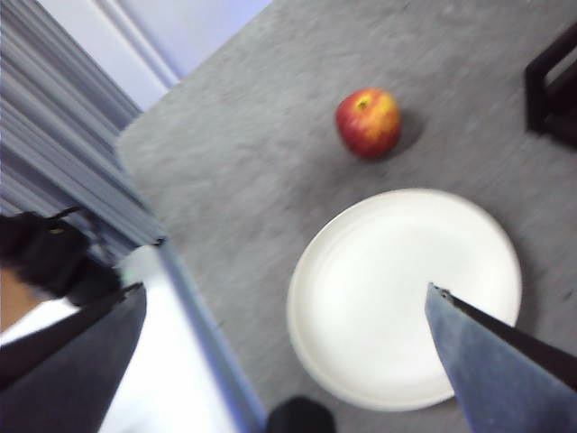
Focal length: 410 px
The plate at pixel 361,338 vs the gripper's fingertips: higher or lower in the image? The plate at pixel 361,338 is lower in the image.
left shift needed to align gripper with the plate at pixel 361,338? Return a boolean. False
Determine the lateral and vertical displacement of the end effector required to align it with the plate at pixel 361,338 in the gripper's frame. The gripper should go 6.1 centimeters right and 16.7 centimeters down.
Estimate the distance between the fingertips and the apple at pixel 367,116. roughly 34.3 centimeters
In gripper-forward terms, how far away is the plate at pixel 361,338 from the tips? 19.0 centimeters ahead.
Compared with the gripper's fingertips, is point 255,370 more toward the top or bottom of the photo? Point 255,370 is closer to the bottom edge than the gripper's fingertips.
